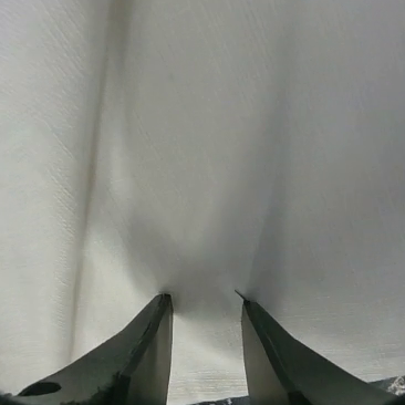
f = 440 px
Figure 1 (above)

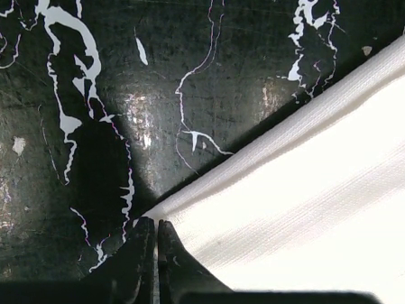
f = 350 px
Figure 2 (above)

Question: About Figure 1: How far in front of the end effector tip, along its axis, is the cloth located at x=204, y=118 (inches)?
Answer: 0.8

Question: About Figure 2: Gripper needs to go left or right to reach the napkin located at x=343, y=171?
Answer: right

